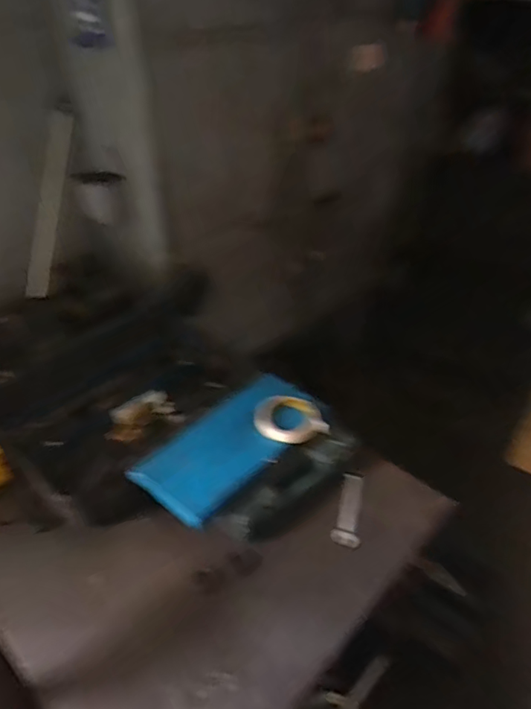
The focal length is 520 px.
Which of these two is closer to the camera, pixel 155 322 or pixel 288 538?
pixel 288 538

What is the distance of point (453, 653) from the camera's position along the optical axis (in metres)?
1.262

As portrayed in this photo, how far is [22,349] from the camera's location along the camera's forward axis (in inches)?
46.22

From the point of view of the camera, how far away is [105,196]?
1183 millimetres

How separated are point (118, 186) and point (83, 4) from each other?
0.345 m

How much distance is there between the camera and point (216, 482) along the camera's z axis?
0.809 meters

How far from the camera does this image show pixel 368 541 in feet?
2.646

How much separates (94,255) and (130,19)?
487mm

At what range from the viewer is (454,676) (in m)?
1.243

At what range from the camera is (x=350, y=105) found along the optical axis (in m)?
1.834

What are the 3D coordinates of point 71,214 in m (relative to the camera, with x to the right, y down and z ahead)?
(-0.450, -0.322, 1.196)

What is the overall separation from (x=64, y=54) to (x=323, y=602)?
46.75 inches

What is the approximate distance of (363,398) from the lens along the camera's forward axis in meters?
2.154

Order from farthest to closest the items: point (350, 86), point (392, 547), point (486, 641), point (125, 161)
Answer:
1. point (350, 86)
2. point (486, 641)
3. point (125, 161)
4. point (392, 547)

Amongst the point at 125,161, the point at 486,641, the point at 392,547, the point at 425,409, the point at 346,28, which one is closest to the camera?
the point at 392,547

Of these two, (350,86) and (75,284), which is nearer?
(75,284)

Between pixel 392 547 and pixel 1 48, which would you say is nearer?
pixel 392 547

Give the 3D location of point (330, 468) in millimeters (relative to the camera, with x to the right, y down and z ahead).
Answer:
(108, 187, 855)

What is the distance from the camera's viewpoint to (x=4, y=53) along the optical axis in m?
1.152

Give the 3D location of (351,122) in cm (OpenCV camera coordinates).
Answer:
(31.9, -86.0, 191.9)

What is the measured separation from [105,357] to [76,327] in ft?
0.315

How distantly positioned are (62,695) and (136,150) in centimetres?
97.4

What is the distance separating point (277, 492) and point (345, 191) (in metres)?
1.583
